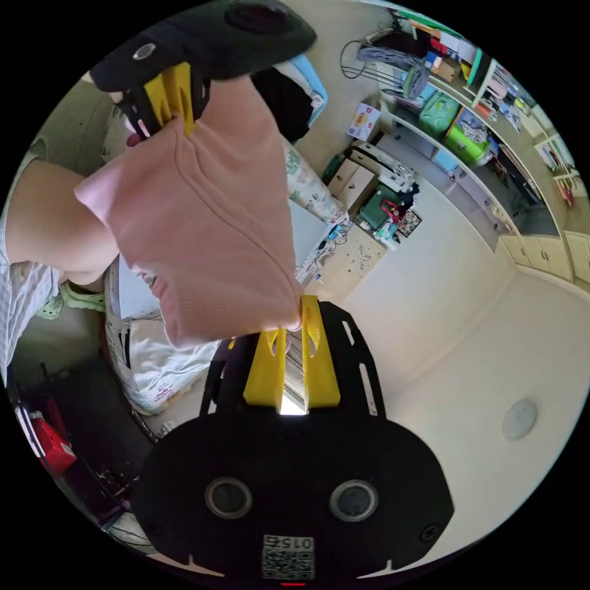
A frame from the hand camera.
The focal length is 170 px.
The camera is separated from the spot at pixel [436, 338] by 245 cm.
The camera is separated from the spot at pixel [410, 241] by 222 cm.
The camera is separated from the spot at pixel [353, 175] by 167 cm.
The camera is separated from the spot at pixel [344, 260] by 257 cm.
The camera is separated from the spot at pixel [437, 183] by 171 cm.
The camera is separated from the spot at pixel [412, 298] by 246 cm.
